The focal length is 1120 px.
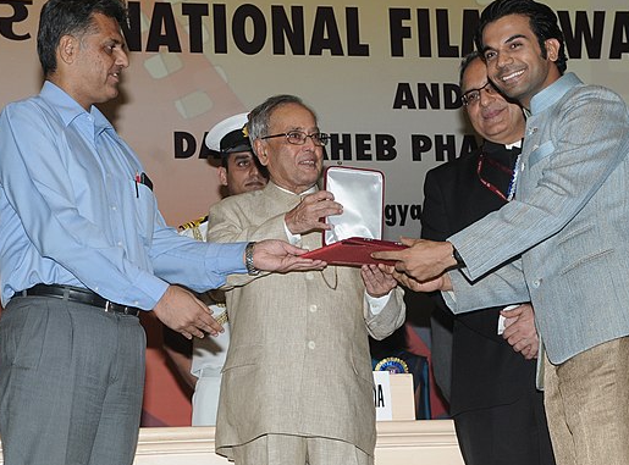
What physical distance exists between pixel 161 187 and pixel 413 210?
128 cm

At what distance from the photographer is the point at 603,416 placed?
2.64m

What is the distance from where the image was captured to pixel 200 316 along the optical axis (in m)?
2.97

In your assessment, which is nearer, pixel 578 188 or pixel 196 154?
pixel 578 188

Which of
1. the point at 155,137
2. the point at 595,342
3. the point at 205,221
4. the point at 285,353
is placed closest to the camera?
the point at 595,342

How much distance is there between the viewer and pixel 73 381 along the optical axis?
2752 mm

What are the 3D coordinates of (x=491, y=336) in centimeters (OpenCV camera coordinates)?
(53, 31, 334)

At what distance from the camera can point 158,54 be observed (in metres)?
5.65

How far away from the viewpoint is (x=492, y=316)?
11.0 feet

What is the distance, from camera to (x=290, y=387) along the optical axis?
3173 mm

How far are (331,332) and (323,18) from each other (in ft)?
9.60

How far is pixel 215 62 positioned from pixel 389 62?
2.99 feet

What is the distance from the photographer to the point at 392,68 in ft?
19.2

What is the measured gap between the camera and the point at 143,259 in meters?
3.09

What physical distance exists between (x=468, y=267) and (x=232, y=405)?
80 centimetres

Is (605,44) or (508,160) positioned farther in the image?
(605,44)

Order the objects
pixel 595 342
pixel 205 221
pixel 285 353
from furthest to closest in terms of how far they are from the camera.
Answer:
pixel 205 221
pixel 285 353
pixel 595 342

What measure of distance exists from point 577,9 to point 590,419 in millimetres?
3856

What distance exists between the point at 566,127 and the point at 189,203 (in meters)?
2.89

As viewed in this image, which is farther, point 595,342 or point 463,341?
point 463,341

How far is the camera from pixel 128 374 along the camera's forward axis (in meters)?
2.91

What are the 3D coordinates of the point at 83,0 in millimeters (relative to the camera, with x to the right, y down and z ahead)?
(-644, -648, 3128)

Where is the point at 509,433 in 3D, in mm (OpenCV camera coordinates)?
(561, 578, 3205)
